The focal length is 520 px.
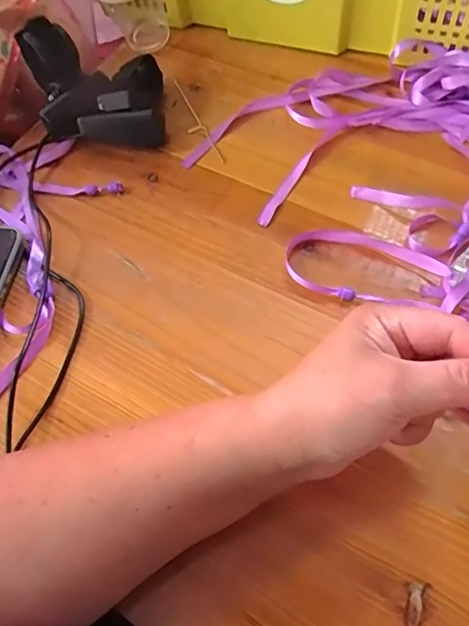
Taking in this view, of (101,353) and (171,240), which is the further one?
(171,240)

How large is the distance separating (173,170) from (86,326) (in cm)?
16.7

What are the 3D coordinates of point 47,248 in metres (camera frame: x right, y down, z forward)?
(-0.146, -0.050, 0.402)

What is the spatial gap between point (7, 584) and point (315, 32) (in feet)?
1.645

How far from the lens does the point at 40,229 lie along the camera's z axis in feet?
1.358

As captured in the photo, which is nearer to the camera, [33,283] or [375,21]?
[33,283]

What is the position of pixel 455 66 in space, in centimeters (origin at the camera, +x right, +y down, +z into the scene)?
(19.1, -21.3, 45.3)

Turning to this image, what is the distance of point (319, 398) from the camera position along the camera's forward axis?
9.39 inches

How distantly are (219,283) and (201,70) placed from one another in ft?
0.894

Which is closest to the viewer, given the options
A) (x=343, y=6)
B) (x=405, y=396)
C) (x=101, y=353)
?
(x=405, y=396)

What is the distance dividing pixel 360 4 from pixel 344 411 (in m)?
0.413

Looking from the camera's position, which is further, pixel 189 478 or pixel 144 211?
pixel 144 211

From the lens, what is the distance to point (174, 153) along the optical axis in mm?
467

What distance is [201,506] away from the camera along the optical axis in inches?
9.87

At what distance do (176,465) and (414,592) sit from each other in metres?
0.149

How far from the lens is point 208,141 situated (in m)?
0.464

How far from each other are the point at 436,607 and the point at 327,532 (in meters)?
0.066

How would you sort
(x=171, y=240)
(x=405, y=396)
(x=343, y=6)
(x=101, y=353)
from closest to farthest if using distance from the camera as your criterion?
(x=405, y=396) → (x=101, y=353) → (x=171, y=240) → (x=343, y=6)

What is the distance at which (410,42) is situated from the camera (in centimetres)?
46.8

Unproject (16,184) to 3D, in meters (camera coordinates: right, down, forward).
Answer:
(-0.191, -0.113, 0.454)

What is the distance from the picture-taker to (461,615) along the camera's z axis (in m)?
0.269

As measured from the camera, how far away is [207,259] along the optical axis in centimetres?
39.9

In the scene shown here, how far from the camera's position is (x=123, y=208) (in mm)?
430
